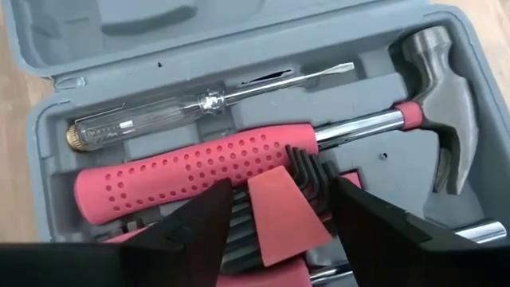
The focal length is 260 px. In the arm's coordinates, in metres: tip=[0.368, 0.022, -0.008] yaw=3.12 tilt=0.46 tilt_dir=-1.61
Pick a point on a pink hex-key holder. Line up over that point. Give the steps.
Pink hex-key holder: pixel (284, 209)
Where the gripper would land: (280, 188)
Gap right in the picture ≈ 0.000 m
Gap up in the picture ≈ -0.007 m
Picture right, in the arm's axes = (cos(yaw), sin(yaw)) = (cos(3.12), sin(3.12)) = (-1.000, 0.022)
Picture up, in the arm's axes = (-sin(yaw), cos(yaw)) = (-0.022, -1.000)
Move = gap right × picture right + gap up × picture up = 0.000 × (-1.000, 0.022) + (-0.007) × (-0.022, -1.000) = (0.000, 0.007) m
Target = tip + move = (0.368, 0.022) + (0.000, 0.007) = (0.368, 0.029) m
Distance to move = √(0.000² + 0.007²) = 0.007 m
Lined up to begin with (within 0.02 m)? 0.007 < 0.02, so yes
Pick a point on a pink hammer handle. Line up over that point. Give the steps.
Pink hammer handle: pixel (191, 172)
Where the gripper would land: (280, 188)
Gap right in the picture ≈ -0.036 m
Gap up in the picture ≈ 0.006 m
Picture right, in the arm's axes = (cos(yaw), sin(yaw)) = (cos(3.12), sin(3.12)) = (-1.000, 0.022)
Picture up, in the arm's axes = (-sin(yaw), cos(yaw)) = (-0.022, -1.000)
Move = gap right × picture right + gap up × picture up = -0.036 × (-1.000, 0.022) + 0.006 × (-0.022, -1.000) = (0.036, -0.007) m
Target = tip + move = (0.368, 0.022) + (0.036, -0.007) = (0.404, 0.015) m
Distance to move = √(0.036² + (-0.007)²) = 0.037 m
Lined up to begin with (within 0.02 m)? 0.037 ≥ 0.02, so no
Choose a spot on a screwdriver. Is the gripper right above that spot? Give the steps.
Screwdriver: pixel (206, 100)
Where the gripper would land: (280, 188)
Gap right in the picture ≈ -0.032 m
Gap up in the picture ≈ 0.036 m
Picture right, in the arm's axes = (cos(yaw), sin(yaw)) = (cos(3.12), sin(3.12)) = (-1.000, 0.022)
Picture up, in the arm's axes = (-sin(yaw), cos(yaw)) = (-0.022, -1.000)
Move = gap right × picture right + gap up × picture up = -0.032 × (-1.000, 0.022) + 0.036 × (-0.022, -1.000) = (0.031, -0.037) m
Target = tip + move = (0.368, 0.022) + (0.031, -0.037) = (0.399, -0.015) m
Distance to move = √(0.031² + (-0.037)²) = 0.048 m
Lined up (within 0.02 m)? 0.048 ≥ 0.02, so no
